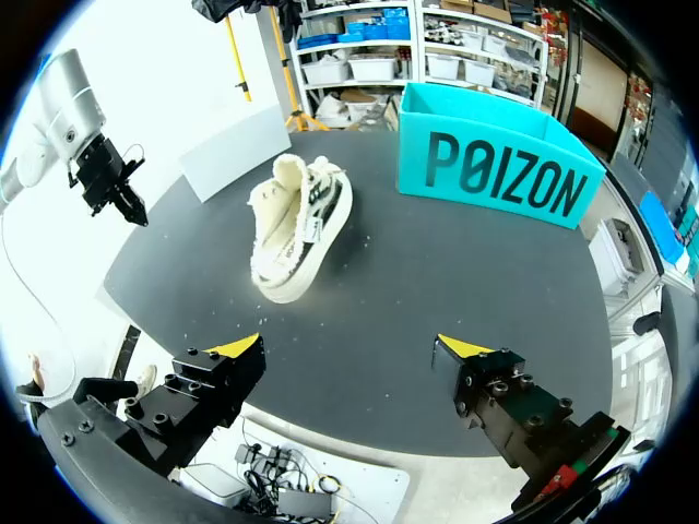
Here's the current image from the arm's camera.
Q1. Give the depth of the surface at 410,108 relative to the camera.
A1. 42.4 cm

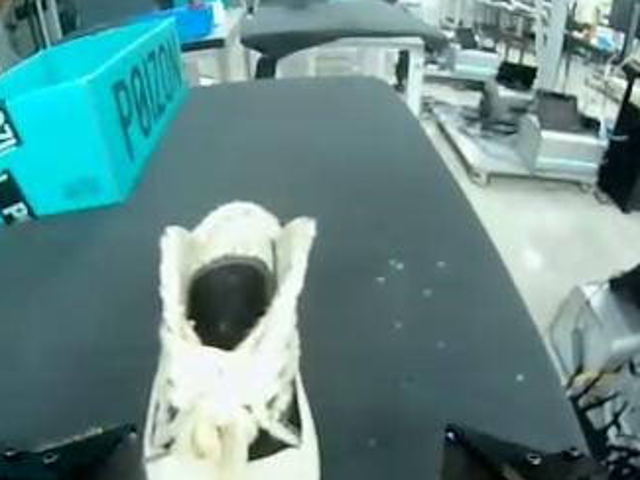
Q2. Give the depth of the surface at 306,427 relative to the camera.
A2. 19.9 cm

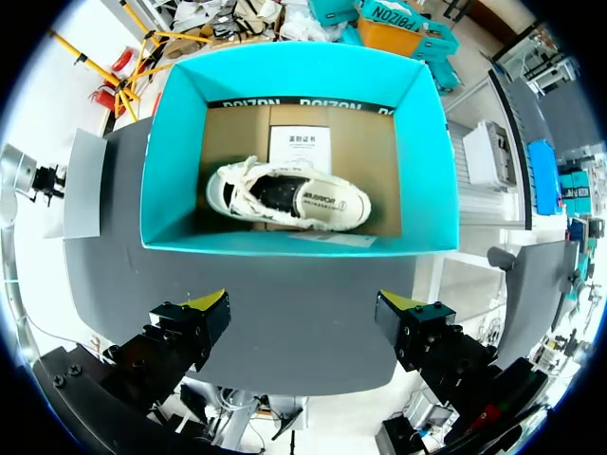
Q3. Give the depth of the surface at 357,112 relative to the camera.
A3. 33.8 cm

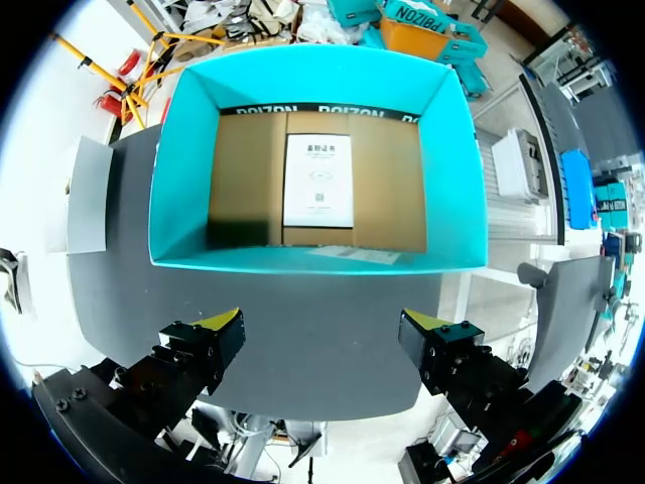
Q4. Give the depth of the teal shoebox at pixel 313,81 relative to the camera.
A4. 25.6 cm

